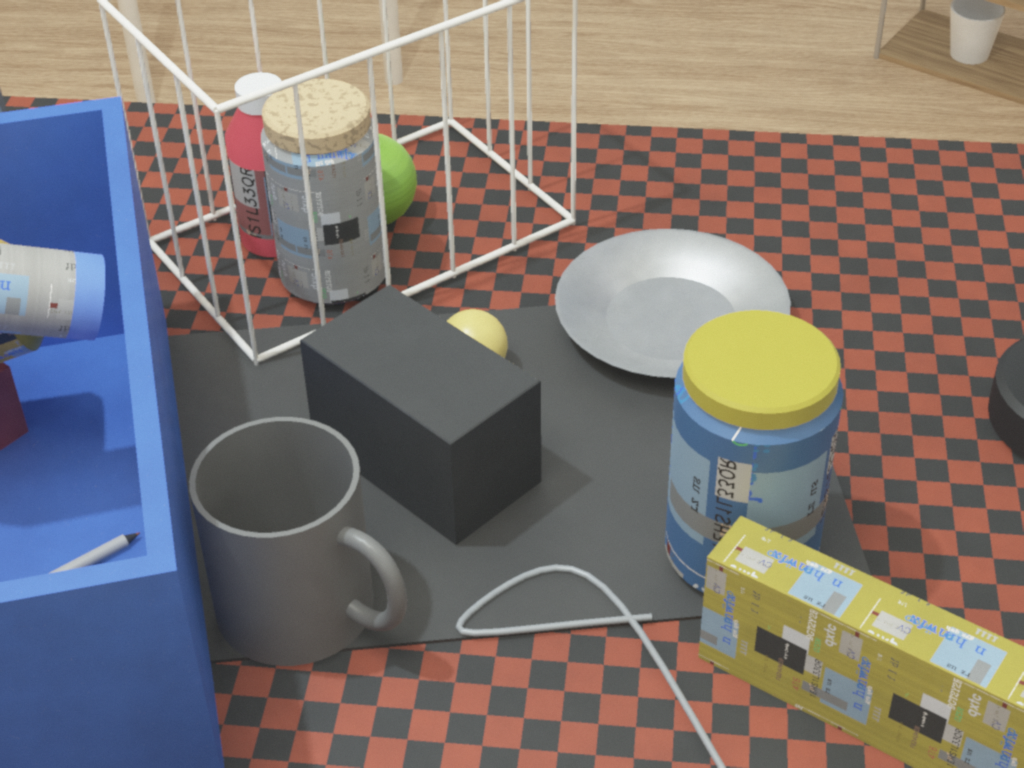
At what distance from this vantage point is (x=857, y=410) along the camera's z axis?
102.6 centimetres

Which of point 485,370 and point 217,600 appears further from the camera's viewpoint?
point 485,370

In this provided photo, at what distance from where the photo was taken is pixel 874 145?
4.053ft

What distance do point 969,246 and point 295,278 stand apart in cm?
45.4

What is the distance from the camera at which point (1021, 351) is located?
101.1cm

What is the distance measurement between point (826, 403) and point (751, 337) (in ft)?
0.174

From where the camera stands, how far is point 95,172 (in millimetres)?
1004

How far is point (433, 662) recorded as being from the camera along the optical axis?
888 millimetres

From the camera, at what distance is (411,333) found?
3.147 ft

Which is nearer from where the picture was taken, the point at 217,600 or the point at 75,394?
the point at 217,600

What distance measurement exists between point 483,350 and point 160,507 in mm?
260

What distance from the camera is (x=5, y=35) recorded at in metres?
2.747

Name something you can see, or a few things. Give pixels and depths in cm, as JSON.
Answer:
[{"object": "jar", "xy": [751, 434], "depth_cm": 82.6}]

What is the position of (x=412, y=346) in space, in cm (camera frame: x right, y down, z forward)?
(-5.6, -2.1, 95.1)

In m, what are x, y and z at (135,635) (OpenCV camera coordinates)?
(-0.163, 0.109, 0.732)

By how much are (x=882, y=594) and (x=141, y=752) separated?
35.9cm

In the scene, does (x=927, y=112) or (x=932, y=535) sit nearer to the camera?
(x=932, y=535)

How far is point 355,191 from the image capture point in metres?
1.048
